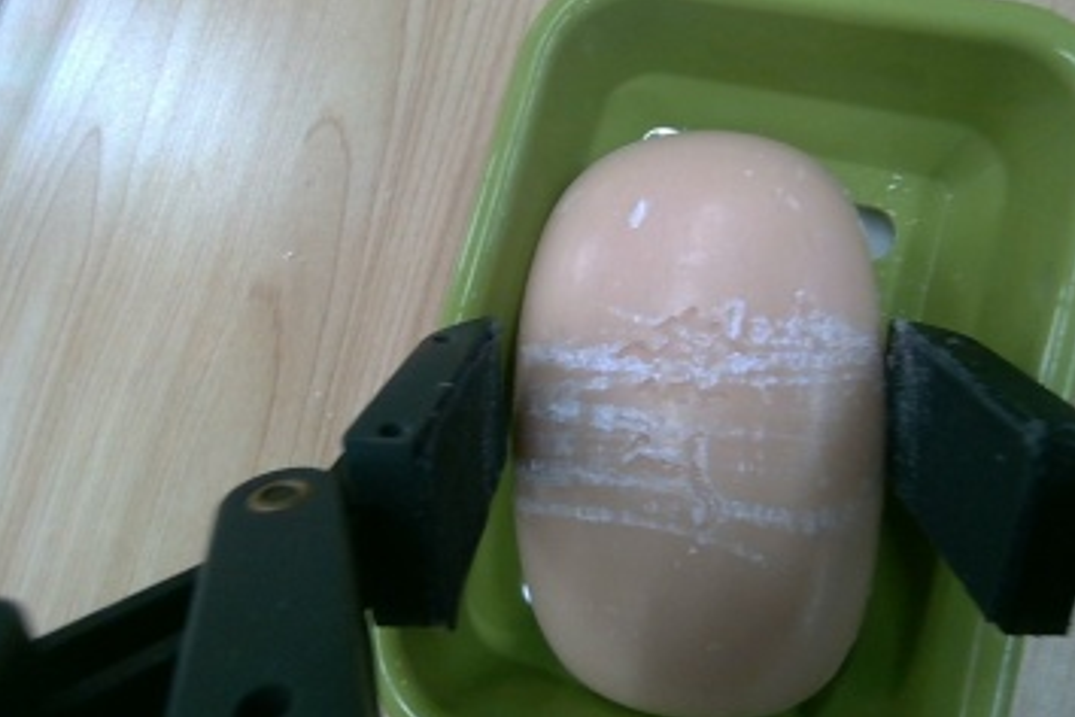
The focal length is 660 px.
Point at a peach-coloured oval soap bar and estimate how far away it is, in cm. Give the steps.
Location: (699, 442)
Opposite edges: (517, 425), (882, 425)
Span in pixels = 882 - 517 = 365 px
Physical span ~ 4.9 cm
Distance from the camera = focal length * physical span / span in pixels = 660 * 4.9 / 365 = 8.9 cm
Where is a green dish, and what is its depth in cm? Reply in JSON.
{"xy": [948, 95], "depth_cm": 11.4}
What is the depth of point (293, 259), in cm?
15.3
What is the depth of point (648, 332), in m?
0.084
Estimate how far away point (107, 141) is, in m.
0.166
